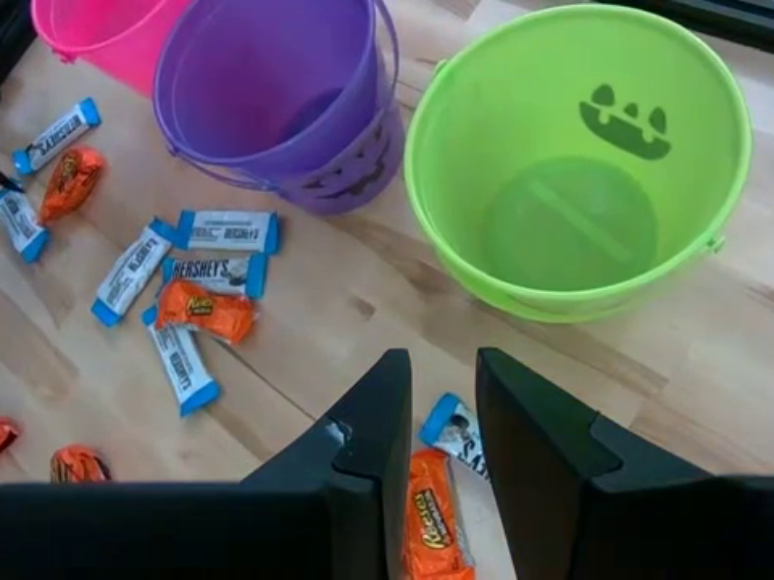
Q: Robot, how far forward along the tool axis is the lime green bucket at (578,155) from your fingertips? Give it in centimeters.
A: 25.3
Q: I need to center on the lime green bucket. Shift left or right?
A: right
Q: In image space from the wrist cam, does the gripper go up or down toward the lime green bucket?
A: up
